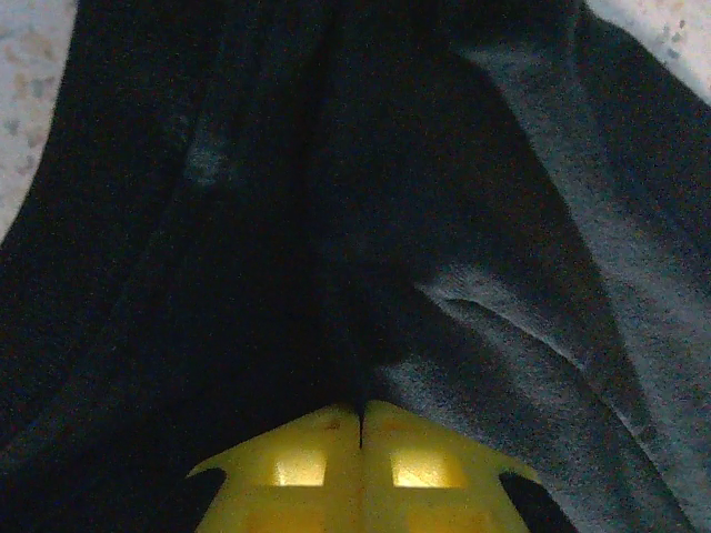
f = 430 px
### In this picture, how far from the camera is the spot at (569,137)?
Roughly 8.8 centimeters from the viewpoint.

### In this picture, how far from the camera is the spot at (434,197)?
Roughly 8.8 centimeters from the viewpoint.

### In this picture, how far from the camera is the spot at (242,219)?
Roughly 8.3 centimeters from the viewpoint.

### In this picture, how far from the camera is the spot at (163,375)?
Roughly 8.5 centimeters from the viewpoint.

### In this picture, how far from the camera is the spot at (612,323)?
Roughly 10.3 centimeters from the viewpoint.

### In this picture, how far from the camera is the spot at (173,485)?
Roughly 8.8 centimeters from the viewpoint.

